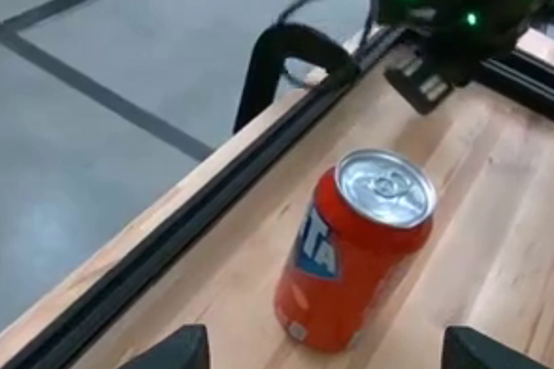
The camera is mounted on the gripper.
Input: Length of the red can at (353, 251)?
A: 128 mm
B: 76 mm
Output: A
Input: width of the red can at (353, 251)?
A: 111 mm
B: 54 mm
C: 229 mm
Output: B
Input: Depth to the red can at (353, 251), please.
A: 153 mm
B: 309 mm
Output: B
